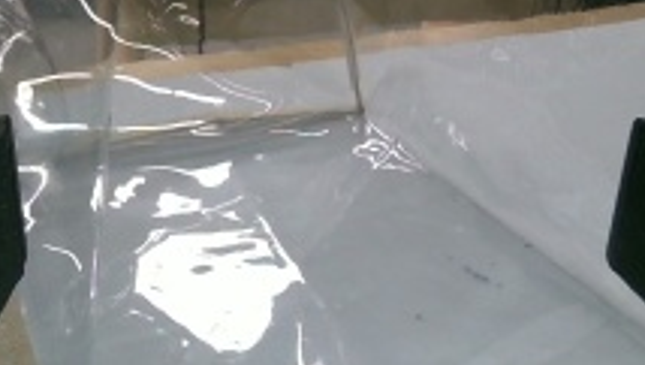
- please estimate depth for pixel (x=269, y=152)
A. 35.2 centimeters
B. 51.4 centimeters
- A
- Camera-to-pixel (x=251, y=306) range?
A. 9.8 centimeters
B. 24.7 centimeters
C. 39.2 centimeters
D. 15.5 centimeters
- B
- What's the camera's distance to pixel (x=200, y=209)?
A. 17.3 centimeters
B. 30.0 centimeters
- B
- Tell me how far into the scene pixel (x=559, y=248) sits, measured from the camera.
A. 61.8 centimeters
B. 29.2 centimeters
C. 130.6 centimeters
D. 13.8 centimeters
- B
